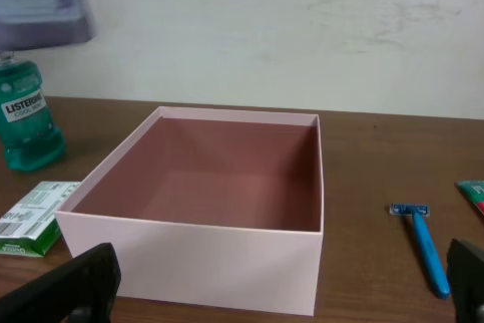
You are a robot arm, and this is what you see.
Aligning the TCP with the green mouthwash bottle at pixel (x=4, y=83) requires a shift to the left.
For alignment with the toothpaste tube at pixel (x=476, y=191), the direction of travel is right.
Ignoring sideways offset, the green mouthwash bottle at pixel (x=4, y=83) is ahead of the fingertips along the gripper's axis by 305mm.
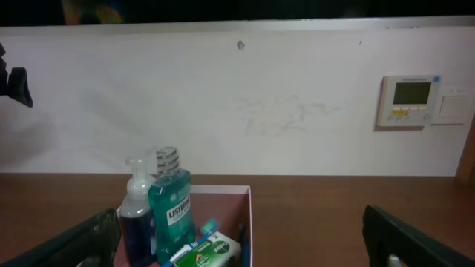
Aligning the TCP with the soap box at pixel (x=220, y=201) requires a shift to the left.
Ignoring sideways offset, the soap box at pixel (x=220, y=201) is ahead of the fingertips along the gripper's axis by 258mm.
